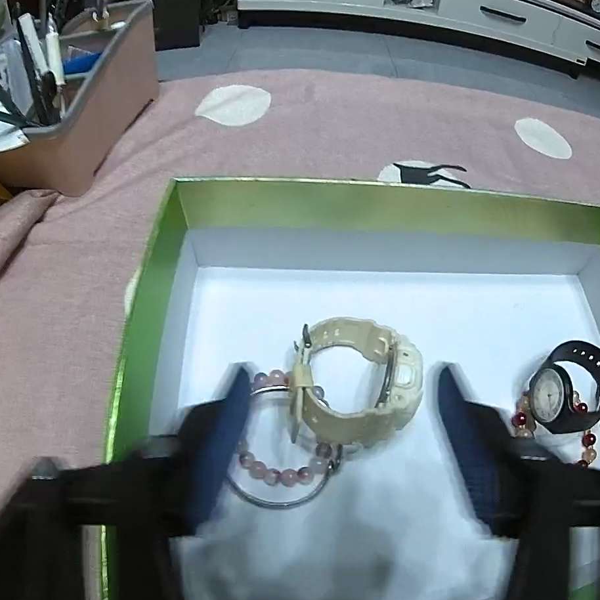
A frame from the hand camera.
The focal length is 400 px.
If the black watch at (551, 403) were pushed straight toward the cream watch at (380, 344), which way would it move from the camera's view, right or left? left
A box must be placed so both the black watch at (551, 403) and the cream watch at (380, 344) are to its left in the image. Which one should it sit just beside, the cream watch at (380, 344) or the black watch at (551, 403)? the black watch
